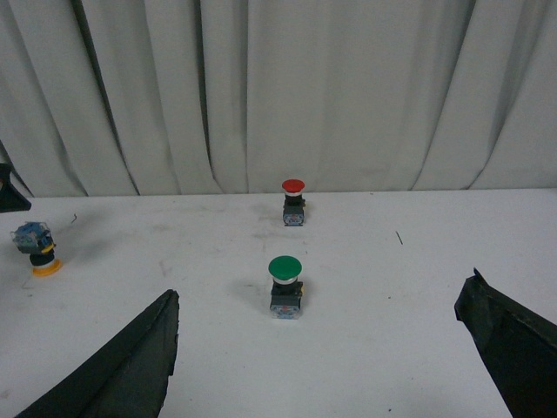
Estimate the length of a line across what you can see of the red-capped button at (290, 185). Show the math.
True span ≈ 3.6 cm
Opposite edges: (282, 185), (304, 185)
Span in pixels = 304 - 282 = 22 px
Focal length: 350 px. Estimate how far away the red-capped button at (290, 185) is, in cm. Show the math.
Depth = focal length · true span / span in pixels = 350 · 3.6 / 22 = 57.3 cm
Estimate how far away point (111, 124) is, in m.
0.630
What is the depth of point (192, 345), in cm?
40.3
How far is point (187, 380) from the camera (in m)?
0.365
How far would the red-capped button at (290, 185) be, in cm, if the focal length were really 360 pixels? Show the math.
Depth = focal length · true span / span in pixels = 360 · 3.6 / 22 = 58.9 cm
